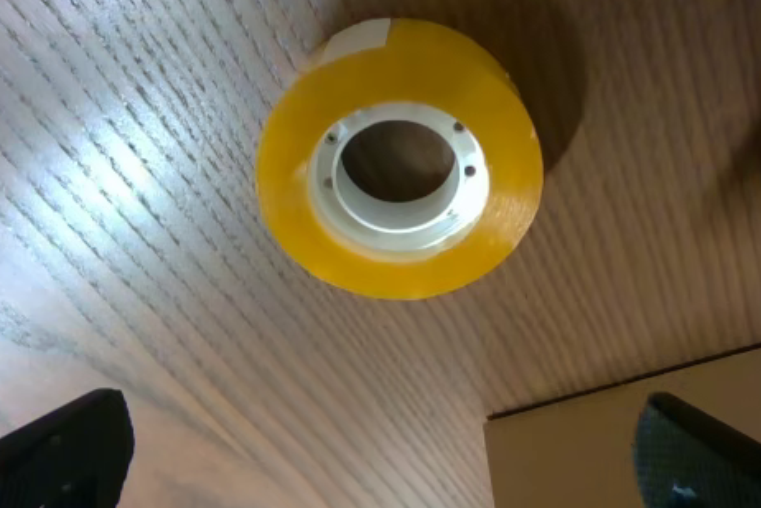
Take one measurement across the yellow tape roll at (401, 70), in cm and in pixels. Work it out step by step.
Actual span ≈ 5.4 cm
Edges: (299, 79), (508, 253)
Span in pixels = √((508 - 299)² + (253 - 79)²) = 272 px
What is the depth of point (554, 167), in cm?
12.0
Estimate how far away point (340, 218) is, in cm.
11.0
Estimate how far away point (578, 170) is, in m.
0.12
